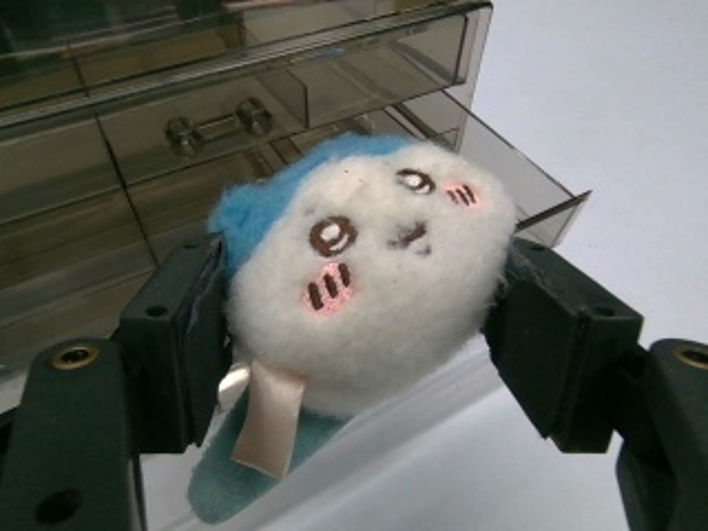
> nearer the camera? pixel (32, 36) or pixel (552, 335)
Pixel (552, 335) sits closer.
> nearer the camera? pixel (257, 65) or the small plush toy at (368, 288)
The small plush toy at (368, 288) sits closer.
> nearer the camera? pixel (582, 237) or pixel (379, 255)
Pixel (379, 255) sits closer.
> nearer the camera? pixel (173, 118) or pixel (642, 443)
Pixel (642, 443) sits closer.
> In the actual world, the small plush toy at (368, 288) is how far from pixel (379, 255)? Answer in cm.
About 0.6 centimetres.
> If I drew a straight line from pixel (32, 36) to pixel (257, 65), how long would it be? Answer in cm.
They're about 13.3 centimetres apart.
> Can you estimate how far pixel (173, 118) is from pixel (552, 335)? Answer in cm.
Best guess: 13.4 centimetres.
